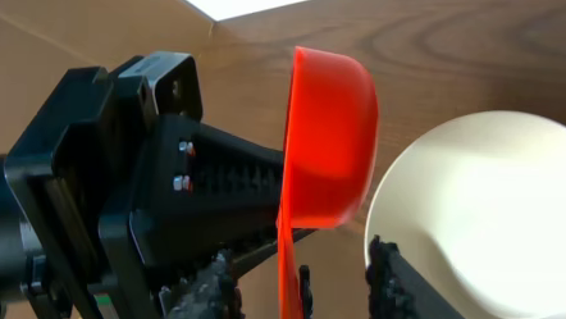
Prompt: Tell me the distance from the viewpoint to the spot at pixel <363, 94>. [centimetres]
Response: 12.5 centimetres.

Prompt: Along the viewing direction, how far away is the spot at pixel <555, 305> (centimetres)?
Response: 27.2 centimetres.

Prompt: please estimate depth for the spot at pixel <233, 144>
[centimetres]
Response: 16.5 centimetres.

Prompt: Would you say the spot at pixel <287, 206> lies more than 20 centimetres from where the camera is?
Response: No.

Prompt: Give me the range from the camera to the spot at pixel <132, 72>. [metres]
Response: 0.173 metres.

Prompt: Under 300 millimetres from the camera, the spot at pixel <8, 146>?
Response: No.

